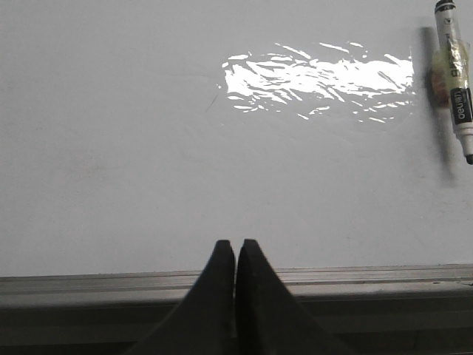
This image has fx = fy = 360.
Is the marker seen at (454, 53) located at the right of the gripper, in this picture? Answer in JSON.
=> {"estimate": true}
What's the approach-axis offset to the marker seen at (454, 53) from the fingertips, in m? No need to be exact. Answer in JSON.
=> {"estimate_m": 0.20}
